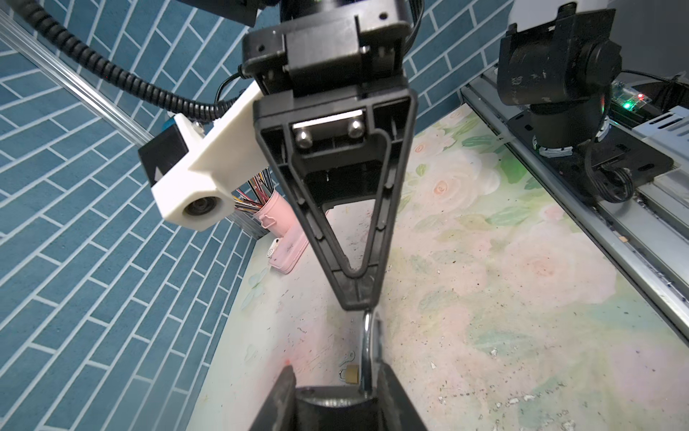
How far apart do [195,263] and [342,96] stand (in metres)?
0.708

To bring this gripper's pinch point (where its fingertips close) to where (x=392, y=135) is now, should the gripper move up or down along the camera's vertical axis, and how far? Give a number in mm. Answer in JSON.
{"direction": "up", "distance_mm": 88}

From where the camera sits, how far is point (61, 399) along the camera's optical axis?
0.400 m

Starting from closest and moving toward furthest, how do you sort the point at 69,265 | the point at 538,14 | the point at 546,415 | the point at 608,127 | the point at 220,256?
the point at 546,415
the point at 538,14
the point at 608,127
the point at 69,265
the point at 220,256

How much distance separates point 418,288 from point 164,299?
22.90 inches

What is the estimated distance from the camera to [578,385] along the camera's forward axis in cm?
19.6

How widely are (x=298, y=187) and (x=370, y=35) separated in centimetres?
5.8

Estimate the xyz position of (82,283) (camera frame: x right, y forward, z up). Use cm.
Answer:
(-49.7, 47.4, -8.6)

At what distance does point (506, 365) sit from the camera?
23.2 centimetres

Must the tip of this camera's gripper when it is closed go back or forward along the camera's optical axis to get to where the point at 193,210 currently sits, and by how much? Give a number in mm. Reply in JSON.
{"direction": "forward", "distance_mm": 47}

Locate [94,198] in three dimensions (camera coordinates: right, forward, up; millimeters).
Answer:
(-543, 546, 81)

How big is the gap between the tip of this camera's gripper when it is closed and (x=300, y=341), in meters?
0.359

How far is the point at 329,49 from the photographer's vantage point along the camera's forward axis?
88mm

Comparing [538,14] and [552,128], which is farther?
[552,128]

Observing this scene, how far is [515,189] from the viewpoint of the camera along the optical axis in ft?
1.087

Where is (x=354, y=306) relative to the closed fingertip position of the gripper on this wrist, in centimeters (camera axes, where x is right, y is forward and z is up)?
(0.8, 0.2, 2.4)

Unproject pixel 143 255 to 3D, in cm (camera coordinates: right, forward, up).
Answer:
(-45.9, 57.8, -4.4)

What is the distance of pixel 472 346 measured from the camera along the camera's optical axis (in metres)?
0.258

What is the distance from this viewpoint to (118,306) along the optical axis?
0.506 m

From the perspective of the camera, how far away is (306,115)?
94 mm

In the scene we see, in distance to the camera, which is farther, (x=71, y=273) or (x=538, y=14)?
(x=71, y=273)

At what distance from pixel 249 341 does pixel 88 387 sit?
0.274 metres

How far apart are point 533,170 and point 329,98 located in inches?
14.57

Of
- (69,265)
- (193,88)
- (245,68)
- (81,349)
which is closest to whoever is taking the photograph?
(245,68)

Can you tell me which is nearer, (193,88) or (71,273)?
(71,273)

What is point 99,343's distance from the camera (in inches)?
18.19
